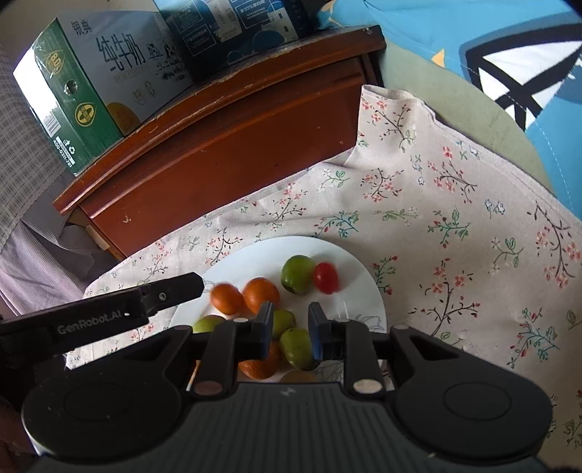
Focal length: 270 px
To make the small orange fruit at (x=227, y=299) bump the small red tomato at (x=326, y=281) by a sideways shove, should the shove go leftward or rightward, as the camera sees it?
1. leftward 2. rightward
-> 2
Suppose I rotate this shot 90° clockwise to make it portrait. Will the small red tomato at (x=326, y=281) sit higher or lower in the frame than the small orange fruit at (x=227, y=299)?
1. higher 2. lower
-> 2
